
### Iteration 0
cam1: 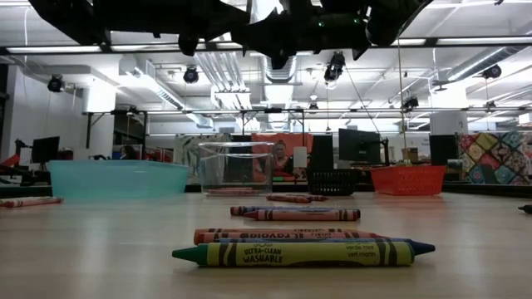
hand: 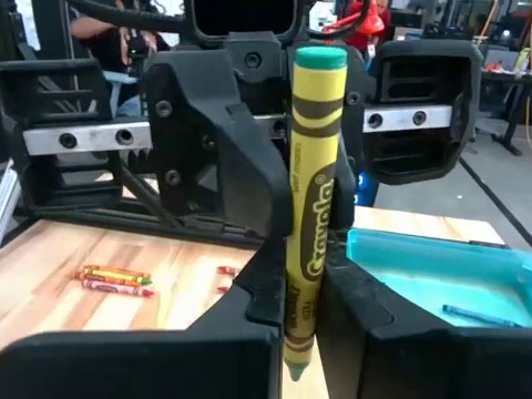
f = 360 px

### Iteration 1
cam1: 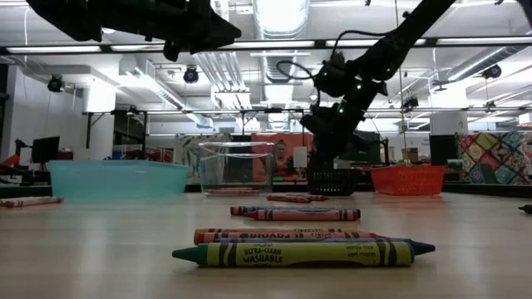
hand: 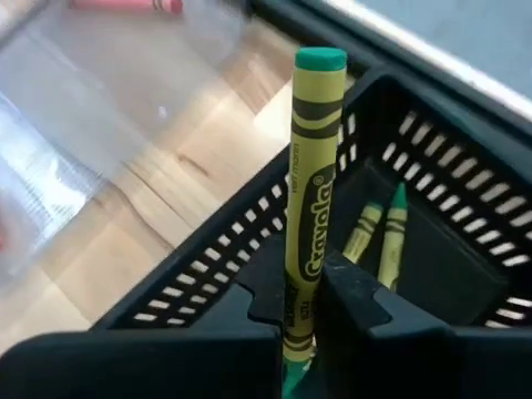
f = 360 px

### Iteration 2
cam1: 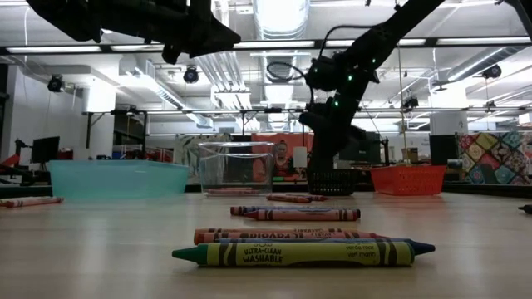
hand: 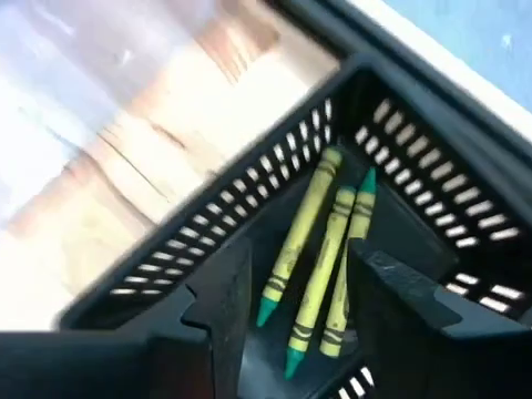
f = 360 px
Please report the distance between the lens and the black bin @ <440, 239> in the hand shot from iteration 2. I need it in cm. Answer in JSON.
{"value_cm": 17.3}
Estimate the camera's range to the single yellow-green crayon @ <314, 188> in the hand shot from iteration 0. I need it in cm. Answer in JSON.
{"value_cm": 7.3}
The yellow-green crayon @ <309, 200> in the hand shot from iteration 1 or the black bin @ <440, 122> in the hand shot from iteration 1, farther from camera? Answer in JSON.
{"value": "black bin"}
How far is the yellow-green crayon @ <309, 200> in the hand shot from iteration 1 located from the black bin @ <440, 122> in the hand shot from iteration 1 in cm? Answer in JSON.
{"value_cm": 8.7}
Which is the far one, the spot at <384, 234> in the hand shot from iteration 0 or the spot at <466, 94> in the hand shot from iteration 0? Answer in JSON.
{"value": "spot at <384, 234> in the hand shot from iteration 0"}
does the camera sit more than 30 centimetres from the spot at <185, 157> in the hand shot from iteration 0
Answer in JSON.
{"value": false}
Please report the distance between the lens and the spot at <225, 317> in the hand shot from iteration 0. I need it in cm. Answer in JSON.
{"value_cm": 6.2}
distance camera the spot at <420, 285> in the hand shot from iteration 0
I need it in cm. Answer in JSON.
{"value_cm": 49.4}
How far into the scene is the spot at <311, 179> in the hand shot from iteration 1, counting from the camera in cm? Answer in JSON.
{"value_cm": 6.7}
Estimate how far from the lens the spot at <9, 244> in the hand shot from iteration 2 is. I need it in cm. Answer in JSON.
{"value_cm": 18.7}
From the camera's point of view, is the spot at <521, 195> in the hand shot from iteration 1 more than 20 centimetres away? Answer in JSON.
{"value": false}
